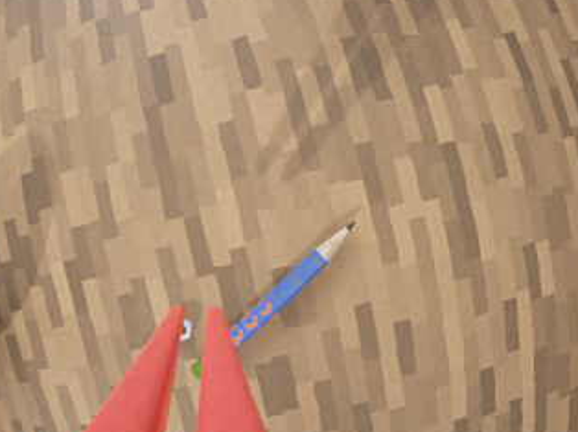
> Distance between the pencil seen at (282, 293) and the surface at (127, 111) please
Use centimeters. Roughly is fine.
11 centimetres
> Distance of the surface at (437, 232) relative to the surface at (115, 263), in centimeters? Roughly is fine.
15 centimetres
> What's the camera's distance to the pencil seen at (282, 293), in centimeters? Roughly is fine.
18 centimetres
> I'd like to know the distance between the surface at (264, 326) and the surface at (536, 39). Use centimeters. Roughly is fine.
21 centimetres
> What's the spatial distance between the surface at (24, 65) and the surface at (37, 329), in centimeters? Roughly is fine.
15 centimetres
